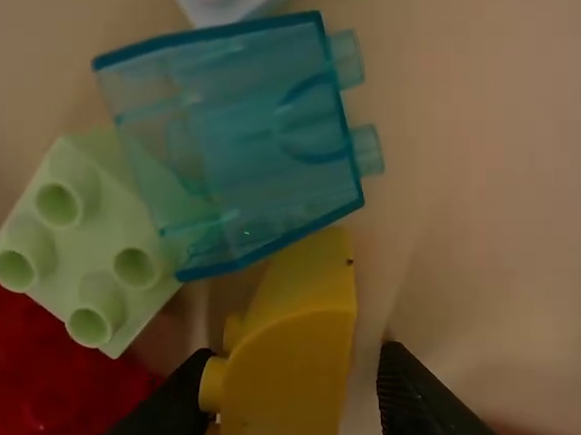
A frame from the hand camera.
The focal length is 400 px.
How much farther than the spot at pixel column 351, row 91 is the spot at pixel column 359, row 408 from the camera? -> Approx. 2.4 centimetres
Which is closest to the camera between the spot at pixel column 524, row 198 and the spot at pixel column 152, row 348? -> The spot at pixel column 524, row 198
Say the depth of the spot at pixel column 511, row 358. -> Approx. 9.2 centimetres
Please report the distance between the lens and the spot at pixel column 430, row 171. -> Approx. 8.1 centimetres
